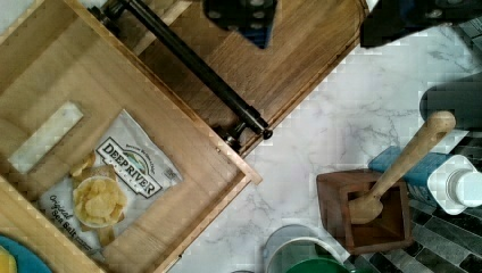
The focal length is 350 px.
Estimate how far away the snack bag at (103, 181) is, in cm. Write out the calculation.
Real size ≈ 10.8 cm
Edge pixels: (83, 161), (138, 216)
Size in the image = √((138 - 83)² + (216 - 161)²) = 78 px
Depth = focal length × real size / size in the image = 350 × 10.8 / 78 = 48.5 cm
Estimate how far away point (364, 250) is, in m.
0.458
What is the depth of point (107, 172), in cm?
48.9
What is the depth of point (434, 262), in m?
0.436
